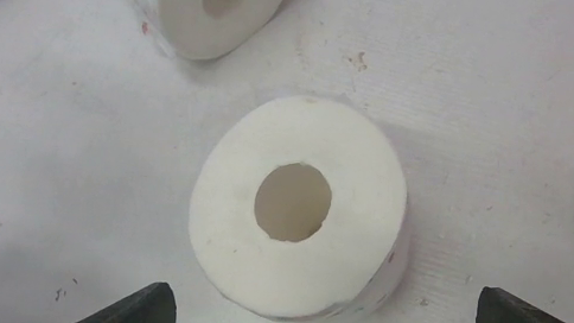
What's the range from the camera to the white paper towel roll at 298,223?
26.6 cm
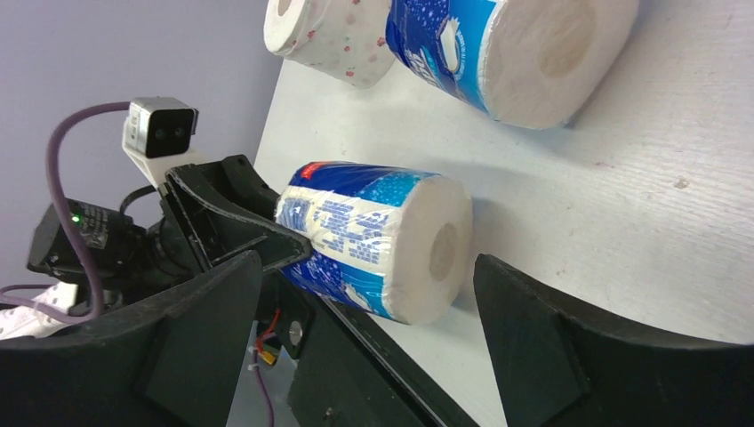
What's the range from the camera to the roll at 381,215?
23.0 cm
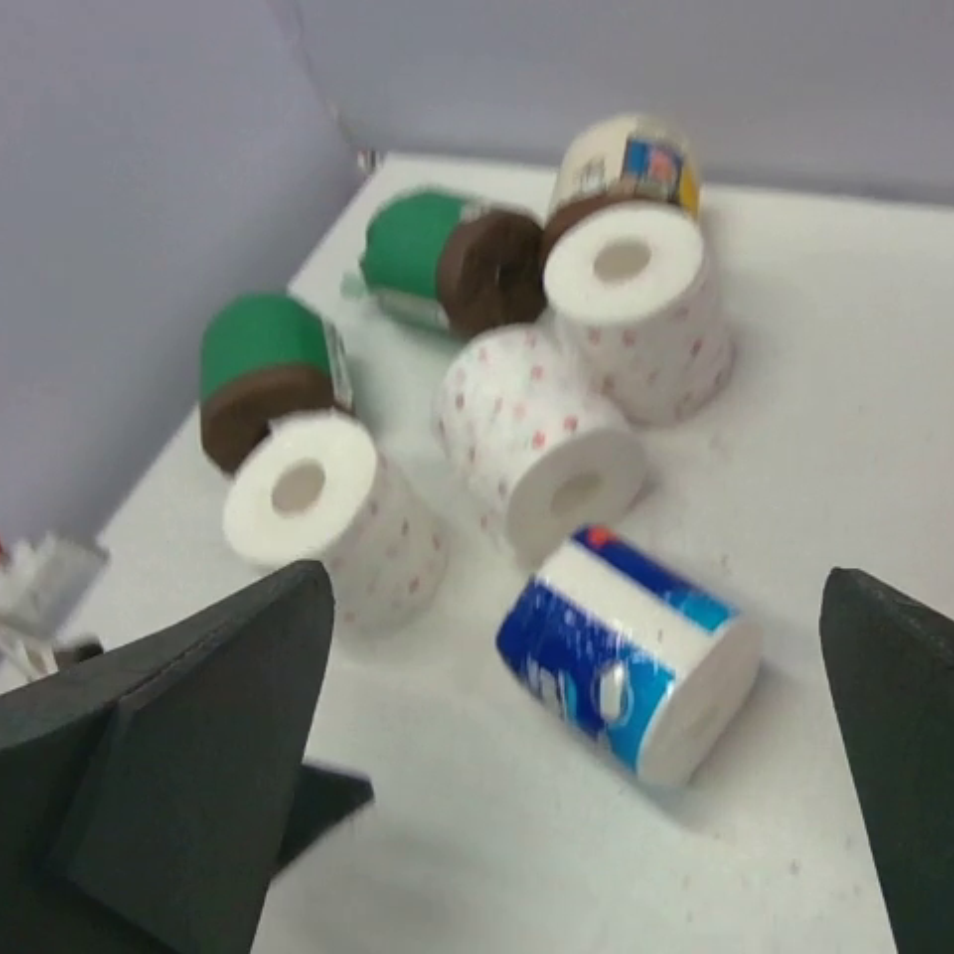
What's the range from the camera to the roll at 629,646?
43.8 cm
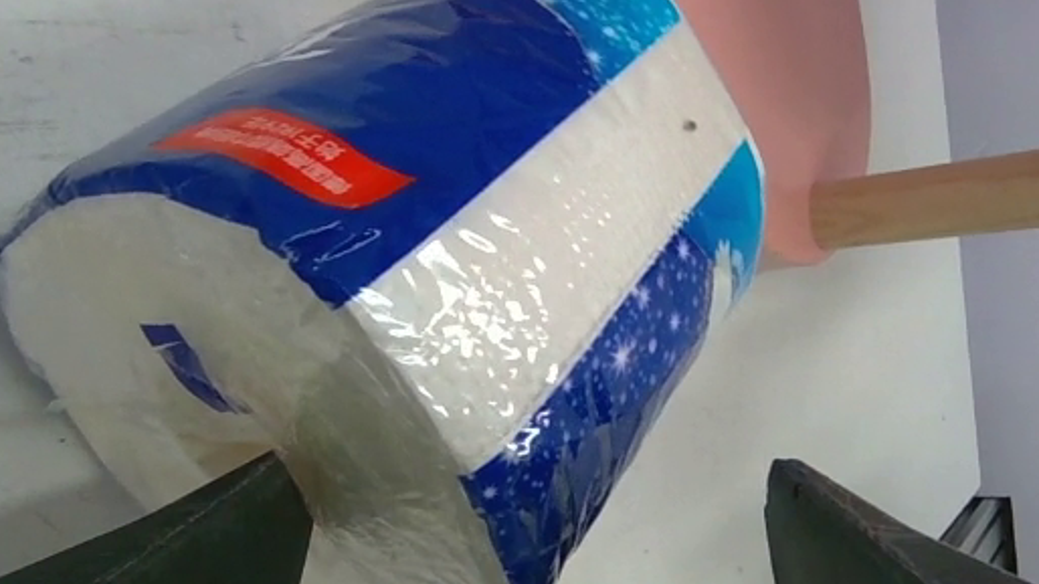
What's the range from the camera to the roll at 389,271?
11.0 cm
